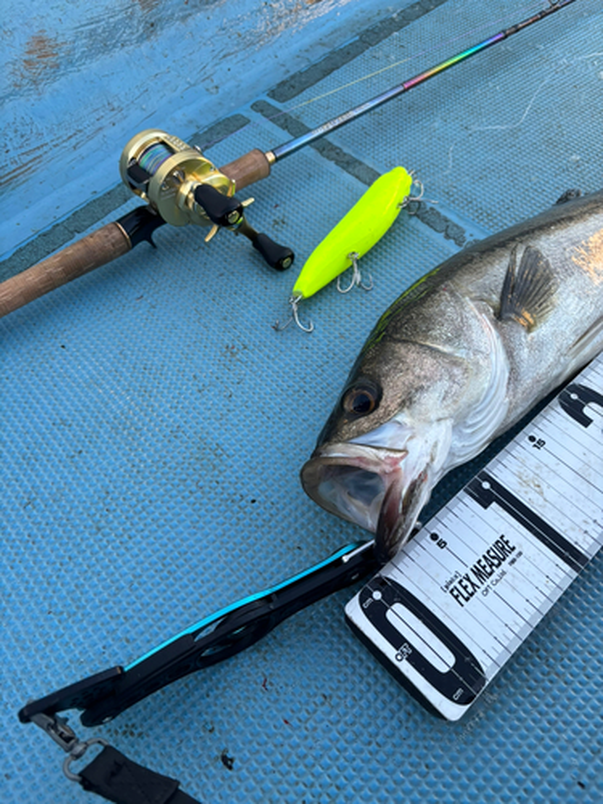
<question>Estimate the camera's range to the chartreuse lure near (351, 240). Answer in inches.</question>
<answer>20.8 in</answer>
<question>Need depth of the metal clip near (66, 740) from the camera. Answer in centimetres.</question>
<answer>32.0 cm</answer>
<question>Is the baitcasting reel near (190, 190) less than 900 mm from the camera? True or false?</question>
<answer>true</answer>
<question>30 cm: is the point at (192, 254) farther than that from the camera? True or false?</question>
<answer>true</answer>
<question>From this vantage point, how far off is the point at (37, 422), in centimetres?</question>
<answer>49.3 cm</answer>
